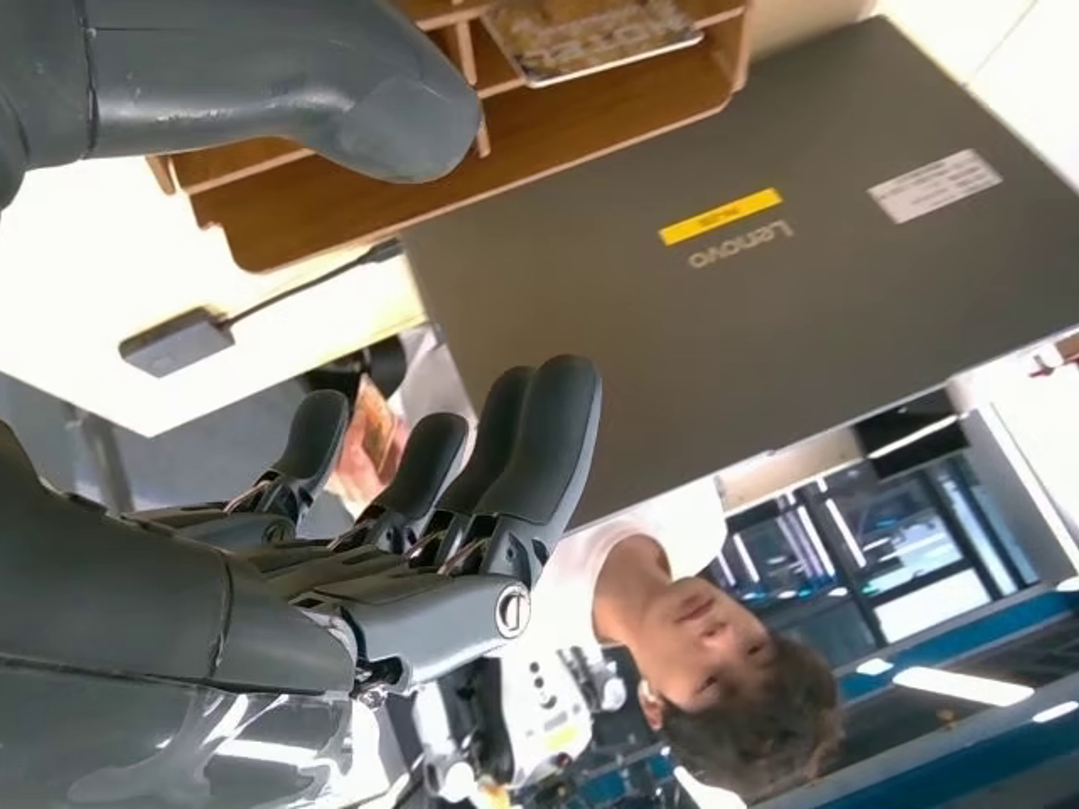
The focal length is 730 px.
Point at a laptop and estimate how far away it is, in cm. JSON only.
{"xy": [794, 287], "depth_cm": 39.7}
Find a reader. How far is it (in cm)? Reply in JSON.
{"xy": [174, 342], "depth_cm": 55.3}
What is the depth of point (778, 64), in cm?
47.5
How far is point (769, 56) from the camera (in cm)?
48.0
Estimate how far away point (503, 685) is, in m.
2.00
